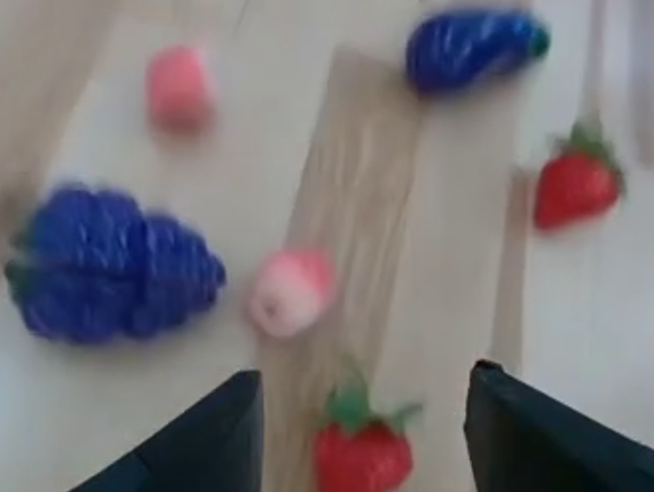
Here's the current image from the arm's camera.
Query: How much space is there between your fingertips and the strawberry near <579, 181>? Answer in cm.
Result: approximately 19.6 centimeters
